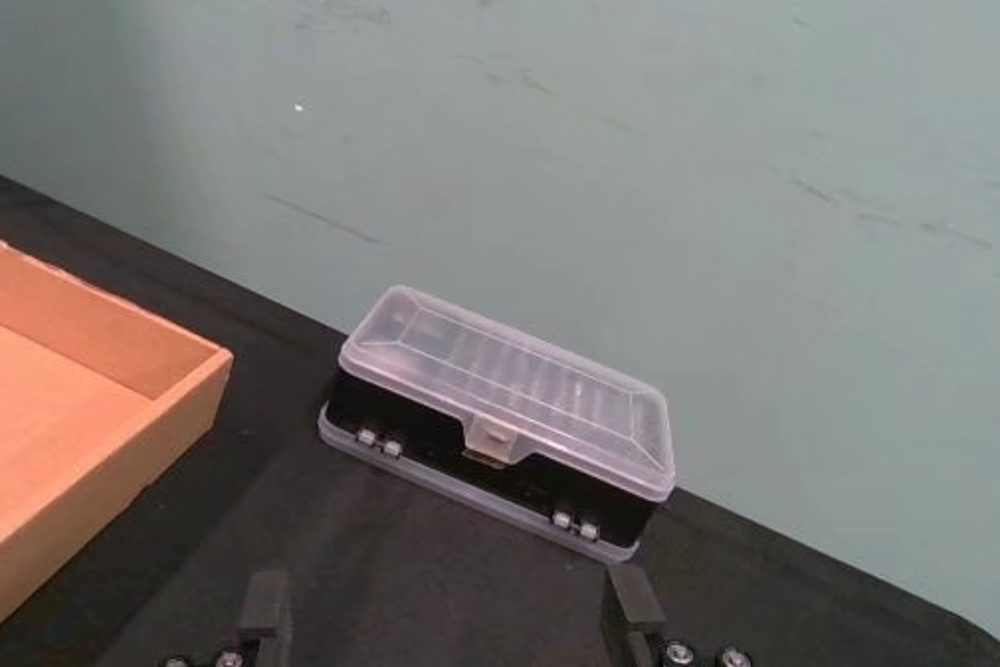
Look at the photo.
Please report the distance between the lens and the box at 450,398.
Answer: Close to 0.34 m.
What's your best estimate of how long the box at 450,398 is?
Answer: It's about 0.15 m long.
